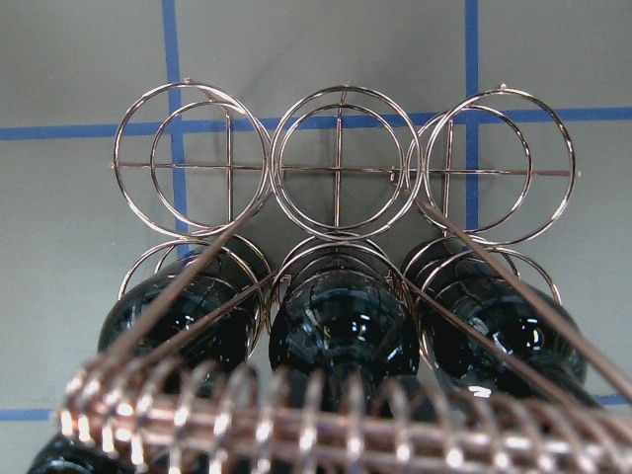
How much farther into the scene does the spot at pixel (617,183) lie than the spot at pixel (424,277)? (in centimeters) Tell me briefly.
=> The spot at pixel (617,183) sits 8.1 centimeters further back.
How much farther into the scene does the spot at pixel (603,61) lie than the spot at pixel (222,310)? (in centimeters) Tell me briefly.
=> The spot at pixel (603,61) sits 14.3 centimeters further back.
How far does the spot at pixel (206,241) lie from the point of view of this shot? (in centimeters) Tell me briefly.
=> It's 34.7 centimeters away.
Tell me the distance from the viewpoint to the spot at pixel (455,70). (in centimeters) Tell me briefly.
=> Close to 35.8 centimeters.
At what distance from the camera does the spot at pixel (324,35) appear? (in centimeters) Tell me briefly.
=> 35.6 centimeters.
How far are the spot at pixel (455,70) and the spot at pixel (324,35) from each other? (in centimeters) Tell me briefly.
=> Close to 10.7 centimeters.
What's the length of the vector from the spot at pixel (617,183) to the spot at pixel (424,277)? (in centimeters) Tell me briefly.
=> I'd say 20.4 centimeters.
